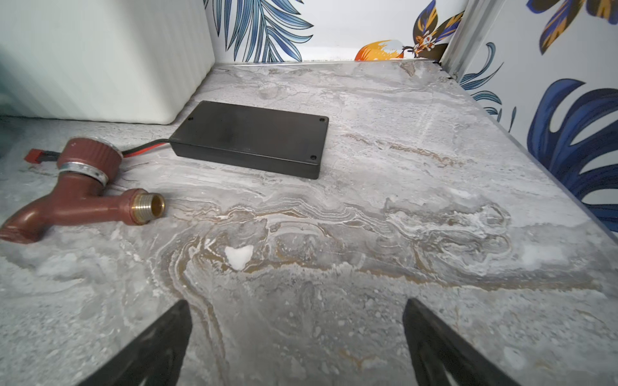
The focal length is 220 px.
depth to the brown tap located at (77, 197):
17cm
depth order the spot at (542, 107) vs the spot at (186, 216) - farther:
The spot at (542, 107)
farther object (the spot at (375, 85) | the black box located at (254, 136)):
The spot at (375, 85)
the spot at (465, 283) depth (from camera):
15cm
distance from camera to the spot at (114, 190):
20cm
